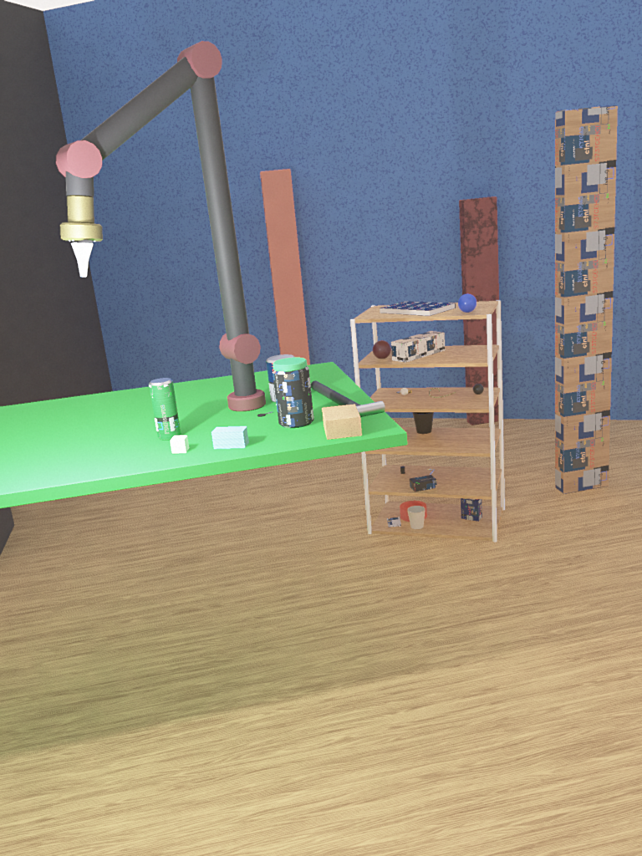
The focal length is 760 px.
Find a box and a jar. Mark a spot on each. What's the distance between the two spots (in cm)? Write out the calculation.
Box: at (342, 421), depth ≈ 159.8 cm
Jar: at (292, 392), depth ≈ 167.5 cm
Gap in the image plane ≈ 12.5 cm
Depth gap = 167.5 − 159.8 = 7.7 cm
Straight-line distance = √(gap in the image plane² + depth gap²) = √(12.5² + 7.7²) = 14.7 cm
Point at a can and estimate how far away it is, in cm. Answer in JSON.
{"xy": [165, 408], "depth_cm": 168.1}
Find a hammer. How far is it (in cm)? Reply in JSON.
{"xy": [343, 400], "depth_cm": 180.3}
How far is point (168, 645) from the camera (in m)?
2.459
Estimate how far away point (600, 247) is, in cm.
300.2
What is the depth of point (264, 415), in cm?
181.9
